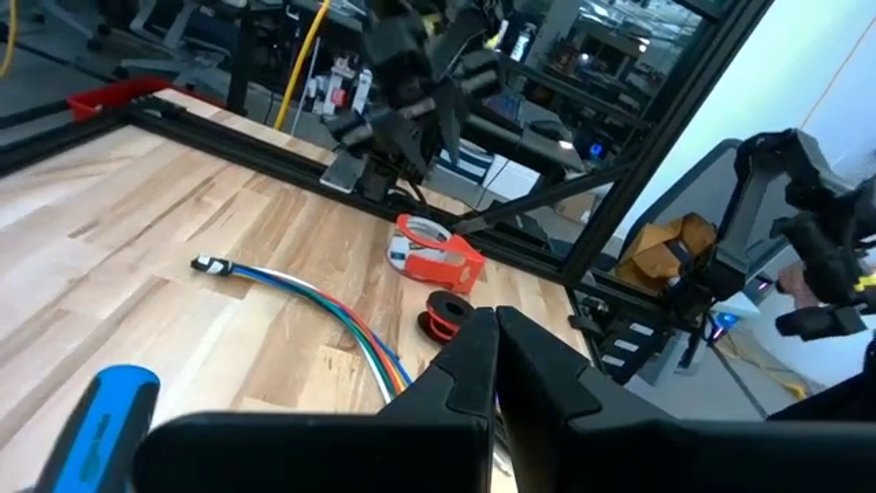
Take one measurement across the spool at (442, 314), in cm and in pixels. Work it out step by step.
True size ≈ 6.0 cm
Edge pixels: (427, 335), (456, 296)
Apparent size = √((456 - 427)² + (335 - 296)²) = 49 px
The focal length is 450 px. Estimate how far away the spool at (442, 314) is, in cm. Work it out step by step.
Depth = focal length × true size / apparent size = 450 × 6.0 / 49 = 55.1 cm
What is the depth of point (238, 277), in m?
0.478
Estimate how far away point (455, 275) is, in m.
0.607
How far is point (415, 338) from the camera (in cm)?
51.2
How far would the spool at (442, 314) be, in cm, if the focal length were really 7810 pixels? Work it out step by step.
Depth = focal length × true size / apparent size = 7810 × 6.0 / 49 = 956.3 cm
